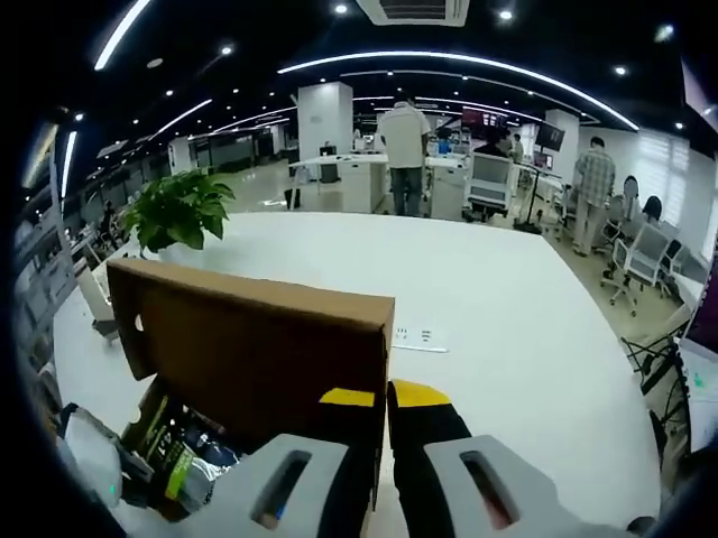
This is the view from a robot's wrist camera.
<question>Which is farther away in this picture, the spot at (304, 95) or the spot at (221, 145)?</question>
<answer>spot at (221, 145)</answer>
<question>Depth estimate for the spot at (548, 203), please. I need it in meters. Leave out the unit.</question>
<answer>2.98</answer>
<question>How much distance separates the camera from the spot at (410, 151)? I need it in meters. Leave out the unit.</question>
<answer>2.24</answer>
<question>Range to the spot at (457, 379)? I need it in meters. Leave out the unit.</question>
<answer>0.31</answer>
